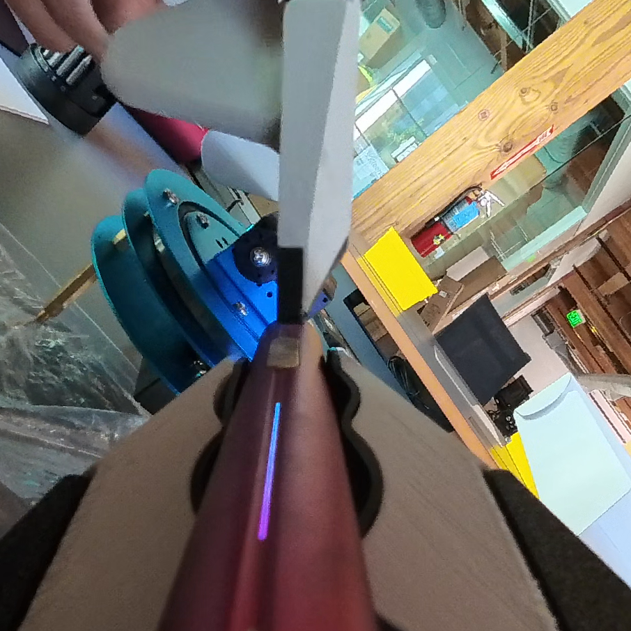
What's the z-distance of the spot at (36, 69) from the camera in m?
0.382 m.
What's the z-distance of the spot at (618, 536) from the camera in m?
0.763 m.
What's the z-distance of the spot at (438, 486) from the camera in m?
0.088 m.
